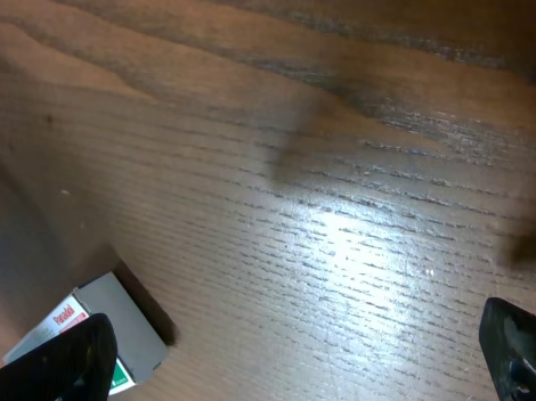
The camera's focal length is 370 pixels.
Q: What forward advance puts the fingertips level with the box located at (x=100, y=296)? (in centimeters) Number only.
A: 7.1
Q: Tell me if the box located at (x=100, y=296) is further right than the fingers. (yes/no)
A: no
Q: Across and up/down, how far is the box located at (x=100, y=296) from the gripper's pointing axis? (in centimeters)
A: 9.1 left and 4.4 down
